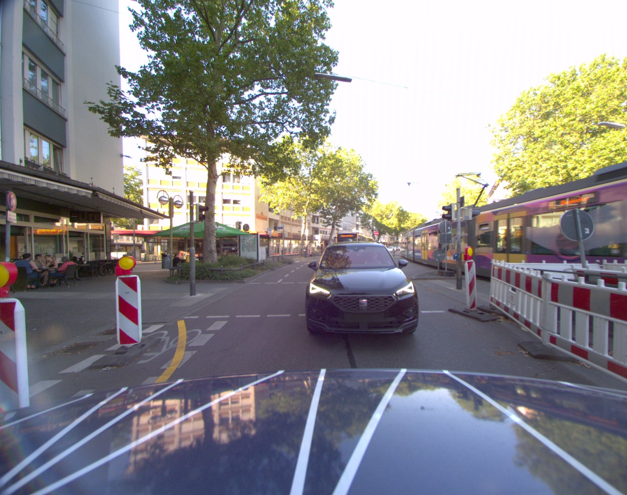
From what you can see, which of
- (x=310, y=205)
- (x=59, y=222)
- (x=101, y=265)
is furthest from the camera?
(x=310, y=205)

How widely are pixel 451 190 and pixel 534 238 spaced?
5981cm

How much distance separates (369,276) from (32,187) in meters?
9.67

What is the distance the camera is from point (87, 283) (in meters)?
11.4

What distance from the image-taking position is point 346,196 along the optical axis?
1593 inches

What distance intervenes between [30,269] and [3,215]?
4.63m

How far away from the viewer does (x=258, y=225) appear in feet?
111

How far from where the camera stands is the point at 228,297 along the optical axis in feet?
27.0

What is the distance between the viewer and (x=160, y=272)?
15966 mm

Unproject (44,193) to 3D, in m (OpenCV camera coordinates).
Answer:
(-9.41, -1.90, 8.82)

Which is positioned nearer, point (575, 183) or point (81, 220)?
point (575, 183)

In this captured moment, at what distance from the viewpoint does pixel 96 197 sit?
919 cm

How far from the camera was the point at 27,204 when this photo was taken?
33.0ft

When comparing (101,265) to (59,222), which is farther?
(101,265)

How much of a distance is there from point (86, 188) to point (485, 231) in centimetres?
1501

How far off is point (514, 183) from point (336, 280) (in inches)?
1397

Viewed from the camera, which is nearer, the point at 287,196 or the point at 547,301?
the point at 547,301

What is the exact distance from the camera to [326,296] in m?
3.51

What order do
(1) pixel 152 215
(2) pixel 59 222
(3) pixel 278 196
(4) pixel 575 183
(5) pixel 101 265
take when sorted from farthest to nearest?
(3) pixel 278 196 → (1) pixel 152 215 → (5) pixel 101 265 → (2) pixel 59 222 → (4) pixel 575 183

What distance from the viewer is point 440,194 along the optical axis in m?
57.9

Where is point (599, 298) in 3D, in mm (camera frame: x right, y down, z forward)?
(3017, 536, 2361)

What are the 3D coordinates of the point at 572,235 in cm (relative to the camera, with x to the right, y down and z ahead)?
(473, -22, 414)

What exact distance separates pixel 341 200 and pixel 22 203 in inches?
1735
